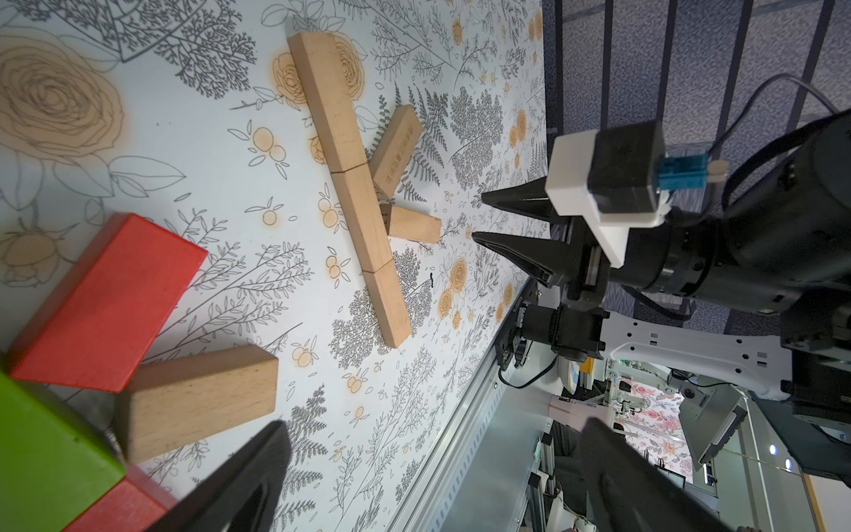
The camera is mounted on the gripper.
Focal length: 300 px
| the red block at [84, 342] distance from viewpoint (cm) | 10.5 |
| TCP approach offset of the tan block at [184, 400] (cm) | 2.9 |
| lateral correction for the tan block at [184, 400] | left |
| TCP lateral offset to the red block at [84, 342] (cm) | left 12.2 |
